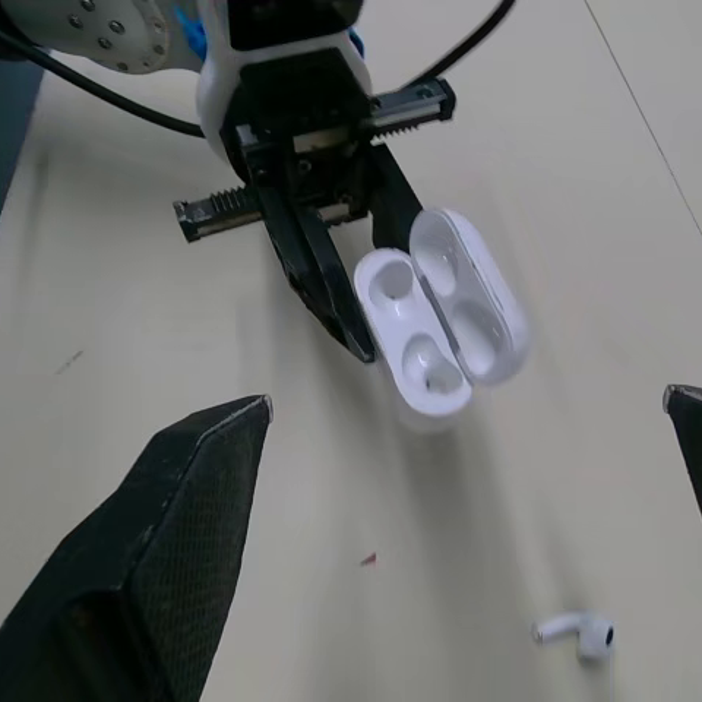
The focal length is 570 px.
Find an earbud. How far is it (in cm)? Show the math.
Location: (593, 629)
Edges: (533, 635), (613, 635)
Apparent size = 613 − 533 = 80 px
Physical size ≈ 3.3 cm
Distance = focal length × physical size / apparent size = 570 × 3.3 / 80 = 23.5 cm
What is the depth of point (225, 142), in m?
0.198
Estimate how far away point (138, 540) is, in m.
0.060
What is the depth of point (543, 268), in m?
0.325
